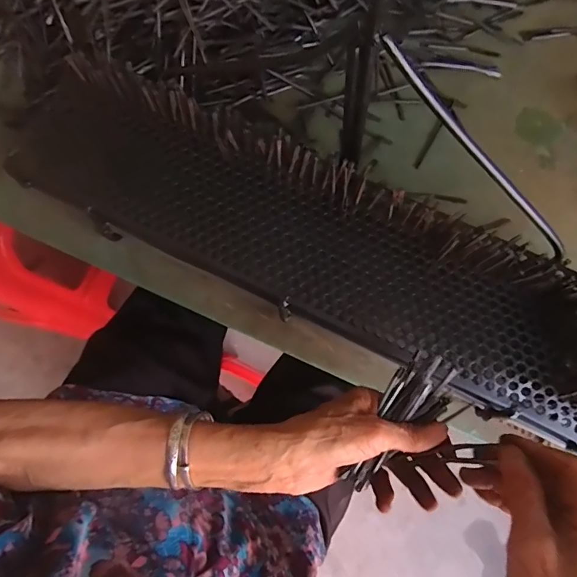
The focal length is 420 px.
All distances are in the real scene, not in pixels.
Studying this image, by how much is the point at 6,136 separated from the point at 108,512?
1.466 feet

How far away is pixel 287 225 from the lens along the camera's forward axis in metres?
0.401

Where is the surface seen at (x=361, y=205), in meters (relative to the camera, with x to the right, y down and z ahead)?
(0.071, -0.079, 0.404)

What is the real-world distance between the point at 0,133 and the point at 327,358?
0.469 meters

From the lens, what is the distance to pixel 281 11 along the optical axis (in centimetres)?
52.2

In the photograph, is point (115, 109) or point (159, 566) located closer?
point (159, 566)

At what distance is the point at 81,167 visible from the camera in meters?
0.456

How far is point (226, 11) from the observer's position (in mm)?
464

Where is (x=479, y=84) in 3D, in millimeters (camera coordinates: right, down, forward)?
(234, -247, 511)

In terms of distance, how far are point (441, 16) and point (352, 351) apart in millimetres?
422

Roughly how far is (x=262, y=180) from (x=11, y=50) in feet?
1.267

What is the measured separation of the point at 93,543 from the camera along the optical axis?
300 millimetres

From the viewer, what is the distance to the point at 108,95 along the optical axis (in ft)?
1.444

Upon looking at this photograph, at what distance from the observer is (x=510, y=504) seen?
0.843 feet

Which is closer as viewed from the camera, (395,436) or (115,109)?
(395,436)

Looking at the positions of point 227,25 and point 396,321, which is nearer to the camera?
point 396,321

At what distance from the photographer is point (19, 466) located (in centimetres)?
31.1

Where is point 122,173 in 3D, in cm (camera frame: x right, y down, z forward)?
(-16.4, -11.4, 44.2)

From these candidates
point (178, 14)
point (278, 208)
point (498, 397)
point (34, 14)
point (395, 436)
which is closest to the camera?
point (395, 436)

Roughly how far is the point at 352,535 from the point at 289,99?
0.975m

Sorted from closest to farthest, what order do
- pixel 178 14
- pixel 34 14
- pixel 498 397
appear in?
pixel 498 397
pixel 178 14
pixel 34 14

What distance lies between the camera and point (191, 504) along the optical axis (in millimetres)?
373

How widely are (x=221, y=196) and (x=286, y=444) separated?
241mm
